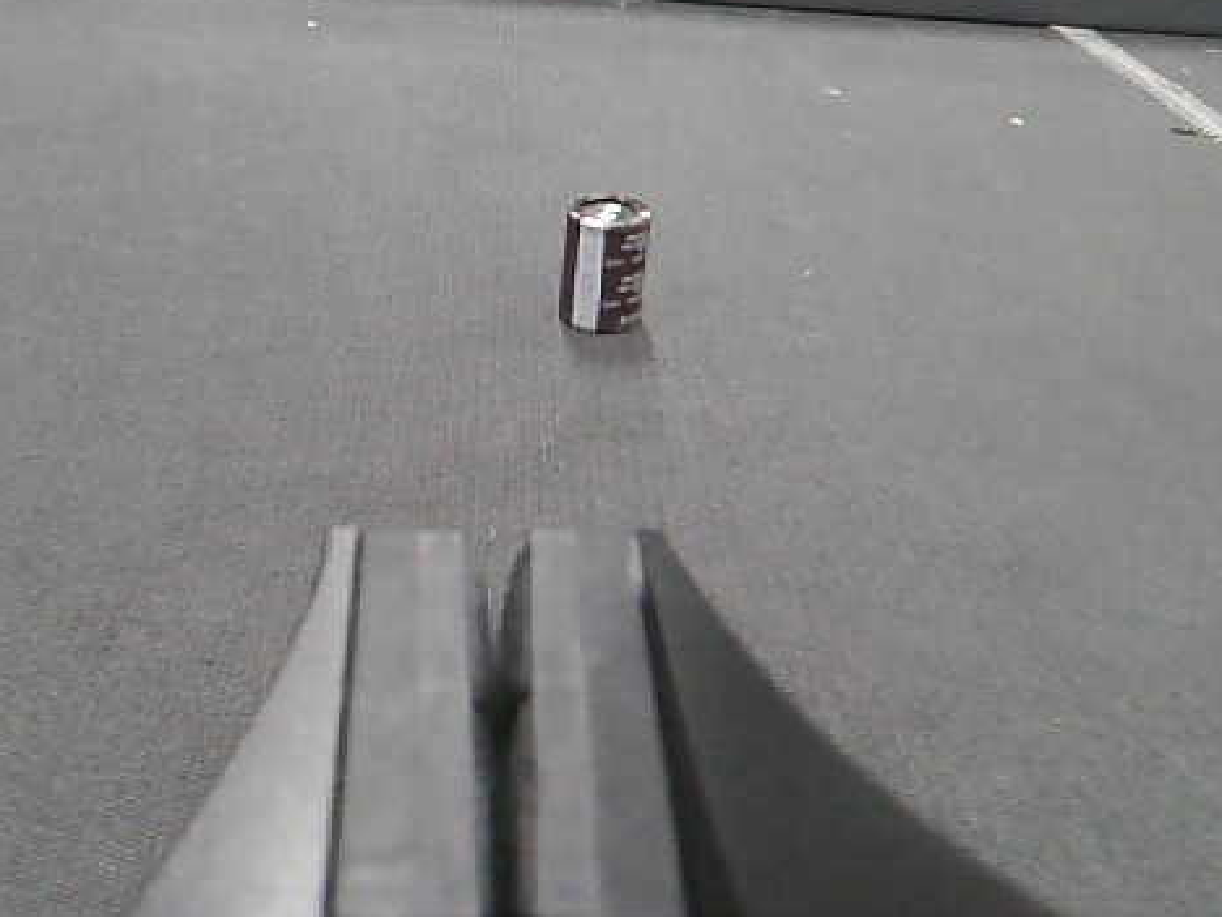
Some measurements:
Comparing the cylindrical capacitor with the white strip, the nearer to the camera is the cylindrical capacitor.
The cylindrical capacitor is roughly 1.2 inches across.
Taking its longest dimension, the cylindrical capacitor measures about 2.0 inches.
